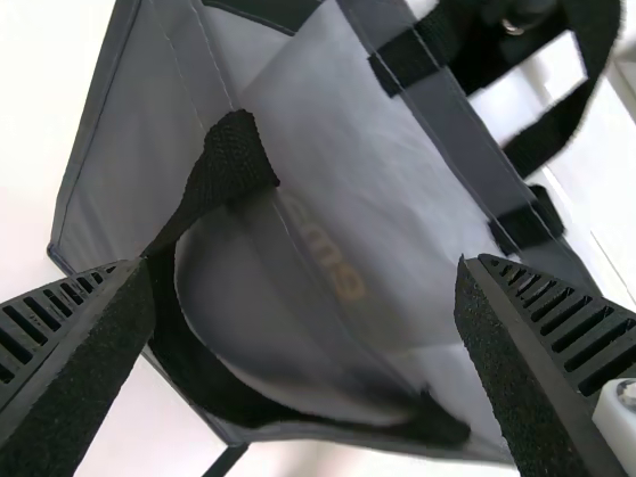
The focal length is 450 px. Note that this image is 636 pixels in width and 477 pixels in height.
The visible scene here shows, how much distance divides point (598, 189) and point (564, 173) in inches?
1.26

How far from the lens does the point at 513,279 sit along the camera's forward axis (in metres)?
0.099

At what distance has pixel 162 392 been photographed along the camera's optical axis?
0.481m

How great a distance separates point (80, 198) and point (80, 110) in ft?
0.907

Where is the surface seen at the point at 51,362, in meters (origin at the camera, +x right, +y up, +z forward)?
(-0.045, -0.021, 0.076)

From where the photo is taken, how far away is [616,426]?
58mm

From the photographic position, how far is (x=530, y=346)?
7.8cm

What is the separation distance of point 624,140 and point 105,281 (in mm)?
406

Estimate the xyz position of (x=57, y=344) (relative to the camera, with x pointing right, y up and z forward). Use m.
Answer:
(-0.046, -0.019, 0.081)

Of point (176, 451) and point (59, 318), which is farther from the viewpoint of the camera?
point (176, 451)

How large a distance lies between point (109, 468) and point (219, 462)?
0.110 m

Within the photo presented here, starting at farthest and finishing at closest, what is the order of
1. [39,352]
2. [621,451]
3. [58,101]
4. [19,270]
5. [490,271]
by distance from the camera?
[58,101] → [19,270] → [490,271] → [39,352] → [621,451]

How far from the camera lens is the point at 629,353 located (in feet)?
0.237

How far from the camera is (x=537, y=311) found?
89 mm

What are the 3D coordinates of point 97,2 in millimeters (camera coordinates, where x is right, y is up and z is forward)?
(-219, 234, 451)

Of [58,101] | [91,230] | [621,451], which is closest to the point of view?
[621,451]

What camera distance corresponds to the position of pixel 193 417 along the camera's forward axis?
49.0cm

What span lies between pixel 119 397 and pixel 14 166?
0.864 ft

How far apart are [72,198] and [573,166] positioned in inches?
16.25

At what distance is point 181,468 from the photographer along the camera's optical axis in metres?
0.467

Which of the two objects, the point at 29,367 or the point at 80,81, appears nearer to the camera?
the point at 29,367

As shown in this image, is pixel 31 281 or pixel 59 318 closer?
pixel 59 318

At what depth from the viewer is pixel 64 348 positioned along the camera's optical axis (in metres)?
0.080
